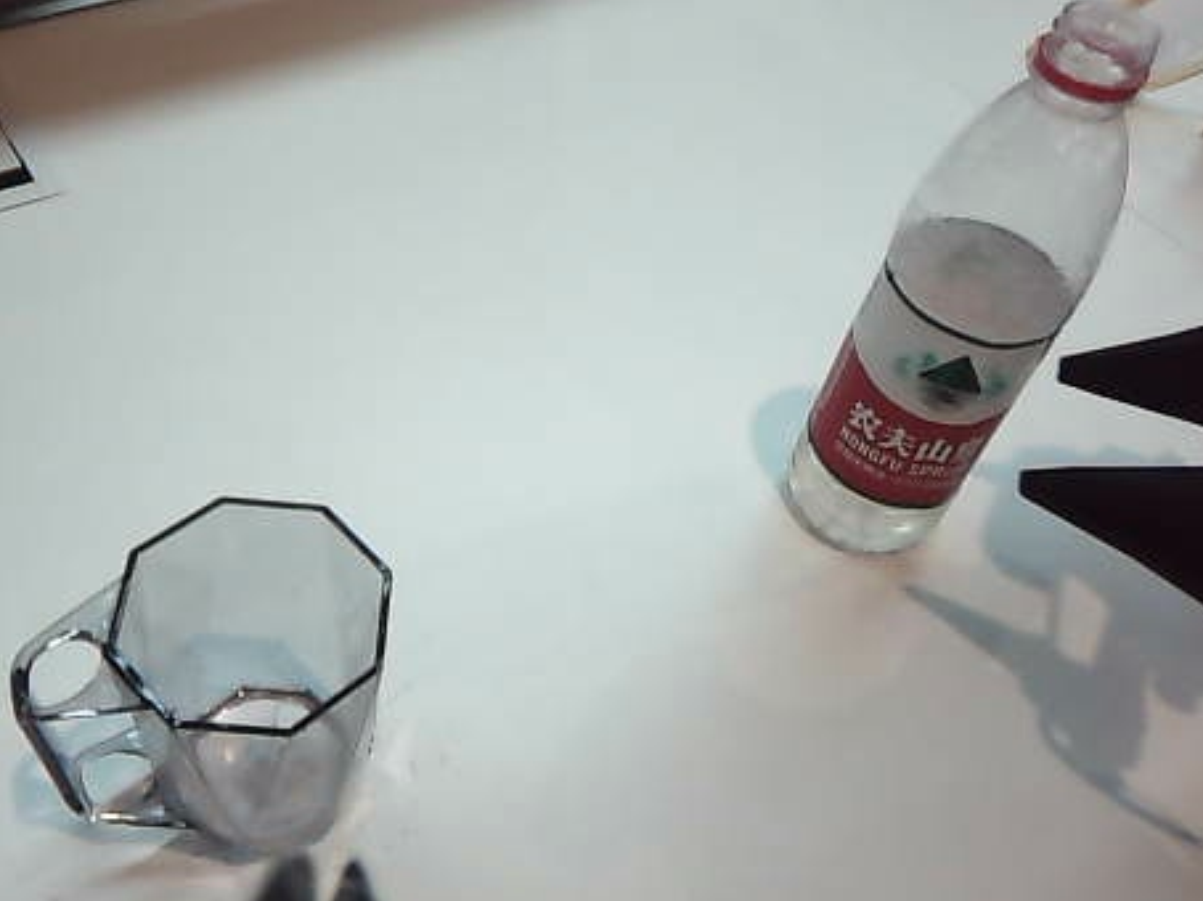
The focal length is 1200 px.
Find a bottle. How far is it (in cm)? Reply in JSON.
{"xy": [1005, 229], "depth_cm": 37.9}
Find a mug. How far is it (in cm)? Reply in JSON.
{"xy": [197, 618], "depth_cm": 39.2}
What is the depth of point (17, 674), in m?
0.335
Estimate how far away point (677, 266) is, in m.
0.610
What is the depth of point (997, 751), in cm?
44.4
